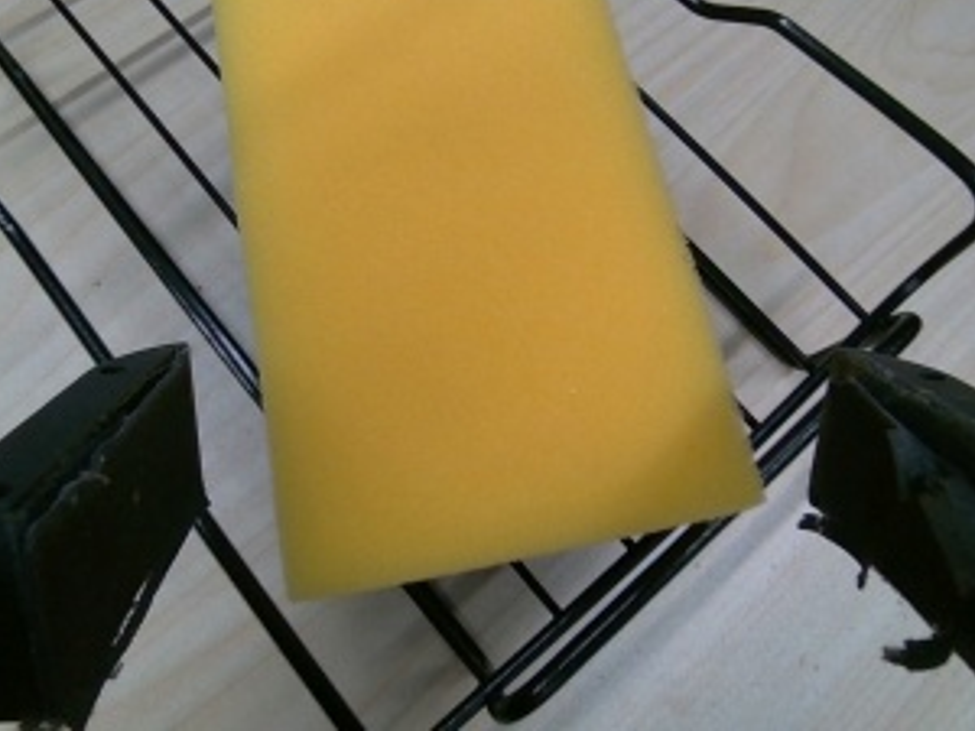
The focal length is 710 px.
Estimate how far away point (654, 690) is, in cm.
15.2
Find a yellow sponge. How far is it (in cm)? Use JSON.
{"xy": [502, 414], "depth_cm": 10.1}
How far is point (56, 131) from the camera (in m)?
0.18
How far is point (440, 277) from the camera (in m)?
0.11
